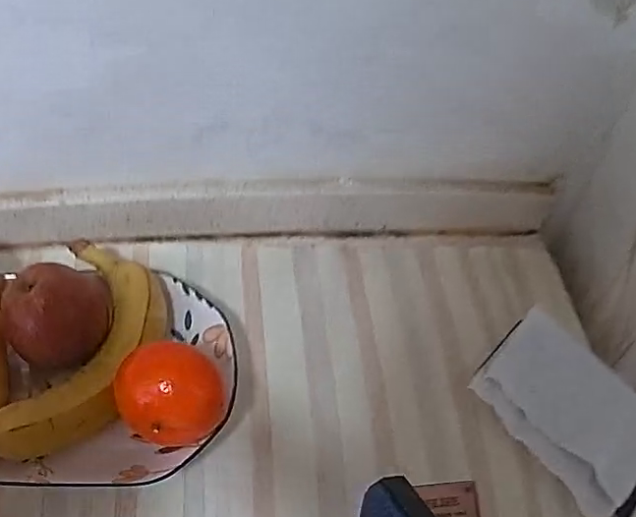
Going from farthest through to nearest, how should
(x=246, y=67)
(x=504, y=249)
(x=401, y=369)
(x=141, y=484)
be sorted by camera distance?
(x=504, y=249), (x=401, y=369), (x=246, y=67), (x=141, y=484)

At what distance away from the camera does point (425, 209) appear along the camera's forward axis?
494 millimetres

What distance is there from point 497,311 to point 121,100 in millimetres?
317

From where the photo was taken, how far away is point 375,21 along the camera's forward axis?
14.55 inches

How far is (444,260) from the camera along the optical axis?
0.49 m

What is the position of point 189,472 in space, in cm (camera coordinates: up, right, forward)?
(-12.9, -7.4, 34.5)

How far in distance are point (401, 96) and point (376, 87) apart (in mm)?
21

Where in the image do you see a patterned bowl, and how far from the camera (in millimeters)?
[195, 448], 327 millimeters

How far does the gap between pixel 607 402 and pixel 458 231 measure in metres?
0.19

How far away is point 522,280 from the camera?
49.1 cm

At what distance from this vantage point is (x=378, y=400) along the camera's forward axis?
39.8 cm

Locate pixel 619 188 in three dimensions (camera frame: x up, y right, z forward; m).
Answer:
(0.061, 0.256, 0.461)

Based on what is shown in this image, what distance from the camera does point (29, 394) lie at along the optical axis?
352mm

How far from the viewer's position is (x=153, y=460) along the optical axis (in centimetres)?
32.9

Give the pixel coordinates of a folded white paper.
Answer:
(567, 414)

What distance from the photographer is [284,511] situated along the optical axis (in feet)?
1.11

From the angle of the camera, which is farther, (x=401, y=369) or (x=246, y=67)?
(x=401, y=369)

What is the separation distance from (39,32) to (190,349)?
0.21 m
